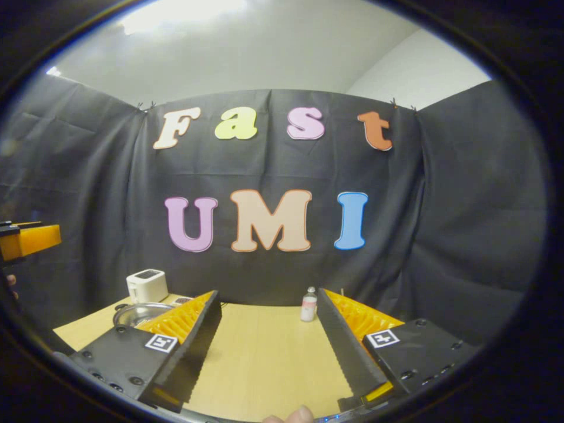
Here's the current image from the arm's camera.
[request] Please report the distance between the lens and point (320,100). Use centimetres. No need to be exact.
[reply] Roughly 90 cm
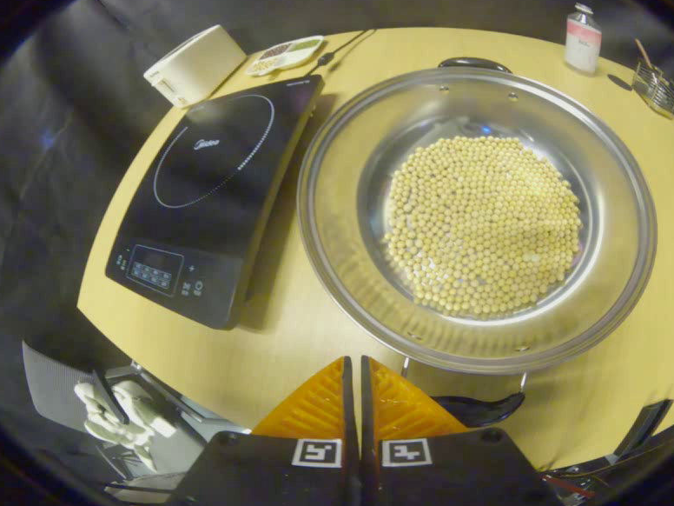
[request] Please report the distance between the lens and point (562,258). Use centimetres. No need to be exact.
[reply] Roughly 17 cm
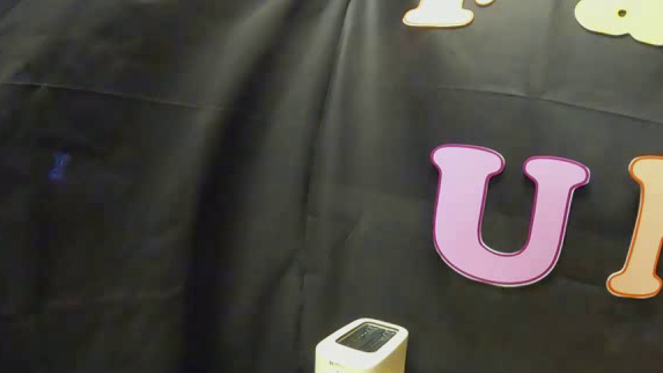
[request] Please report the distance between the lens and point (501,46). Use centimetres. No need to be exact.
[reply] Roughly 68 cm
